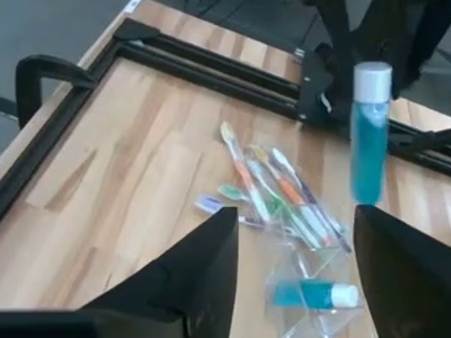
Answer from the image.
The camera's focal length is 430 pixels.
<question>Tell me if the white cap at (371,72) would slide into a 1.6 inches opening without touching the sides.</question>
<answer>Yes.</answer>
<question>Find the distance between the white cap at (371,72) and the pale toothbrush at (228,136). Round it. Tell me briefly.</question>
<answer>My estimate is 16 inches.</answer>
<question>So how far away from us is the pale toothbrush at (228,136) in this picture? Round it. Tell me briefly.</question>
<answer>The camera is 25 inches from the pale toothbrush at (228,136).</answer>
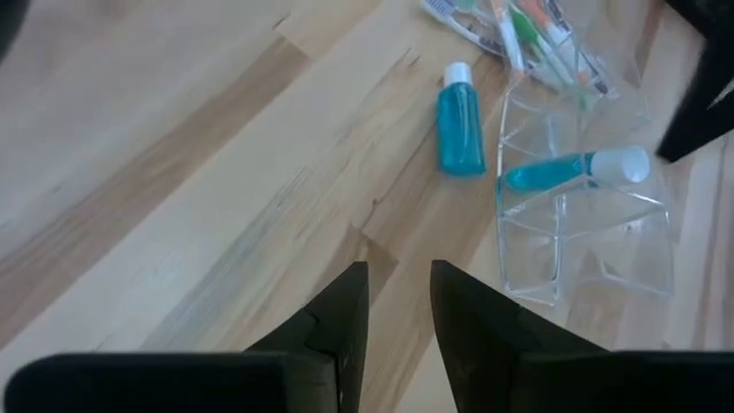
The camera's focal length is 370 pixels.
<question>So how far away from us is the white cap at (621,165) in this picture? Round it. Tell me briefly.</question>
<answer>The camera is 8 inches from the white cap at (621,165).</answer>
